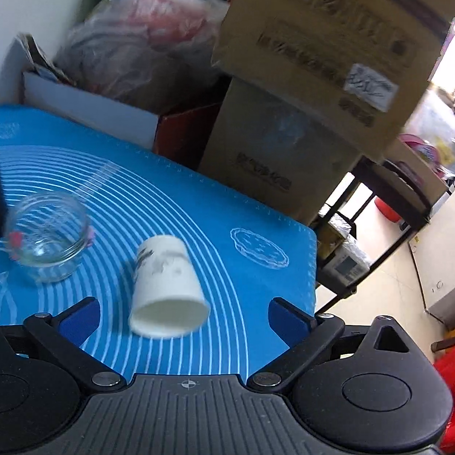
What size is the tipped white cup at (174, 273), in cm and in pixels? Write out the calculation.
Real span: about 9.7 cm
Edge pixels: (167, 338), (178, 238)
Span in the image = sqrt((178 - 167)^2 + (338 - 238)^2) = 101 px
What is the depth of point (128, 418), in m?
0.04
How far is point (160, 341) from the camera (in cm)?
24.4
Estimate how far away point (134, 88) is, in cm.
40.8
